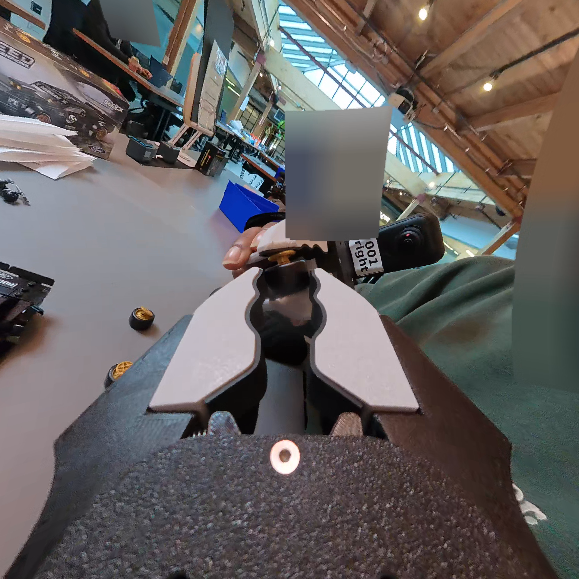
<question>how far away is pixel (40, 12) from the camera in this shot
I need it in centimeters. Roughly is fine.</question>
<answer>386 cm.</answer>
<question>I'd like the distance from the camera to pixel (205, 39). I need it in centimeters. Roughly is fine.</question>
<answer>89 cm.</answer>
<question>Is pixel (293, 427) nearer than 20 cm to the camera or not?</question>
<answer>No.</answer>
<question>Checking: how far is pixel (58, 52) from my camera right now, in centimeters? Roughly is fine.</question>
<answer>43 cm.</answer>
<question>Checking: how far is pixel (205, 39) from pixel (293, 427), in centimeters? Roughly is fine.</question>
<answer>128 cm.</answer>
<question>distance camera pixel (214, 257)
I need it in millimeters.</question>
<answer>528 mm.</answer>
